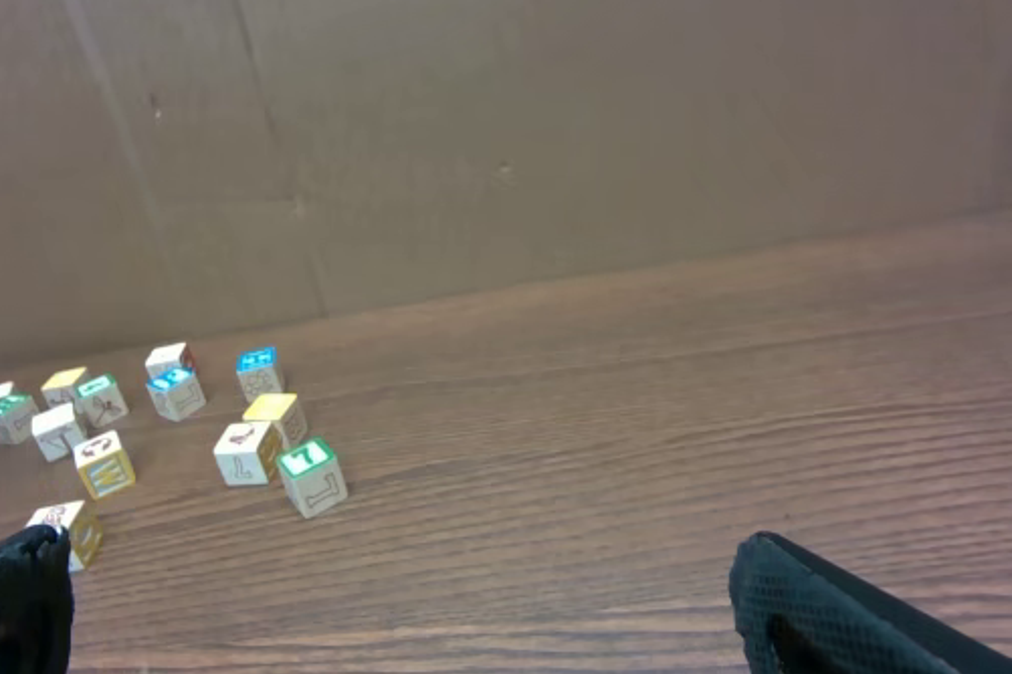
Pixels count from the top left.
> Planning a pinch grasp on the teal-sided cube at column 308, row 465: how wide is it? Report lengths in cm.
approx. 3.4 centimetres
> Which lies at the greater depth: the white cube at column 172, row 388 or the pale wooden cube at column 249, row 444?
the white cube
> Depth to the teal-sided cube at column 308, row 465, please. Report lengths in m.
approx. 0.383 metres
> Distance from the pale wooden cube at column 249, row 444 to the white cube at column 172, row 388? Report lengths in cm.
approx. 13.4 centimetres
